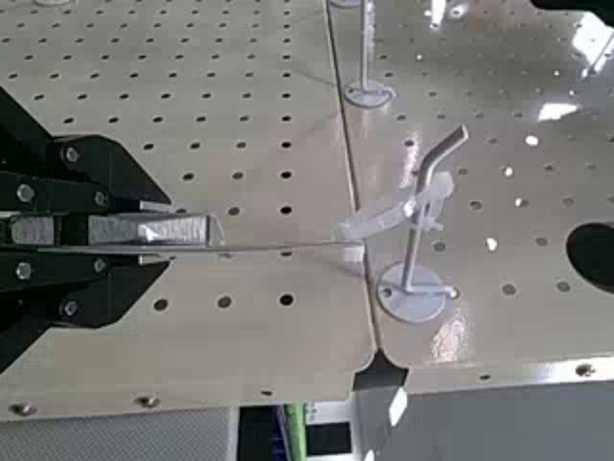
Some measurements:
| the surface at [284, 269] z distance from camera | 21.0 cm. |
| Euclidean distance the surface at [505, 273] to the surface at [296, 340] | 11.2 cm. |
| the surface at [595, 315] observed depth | 18.9 cm. |
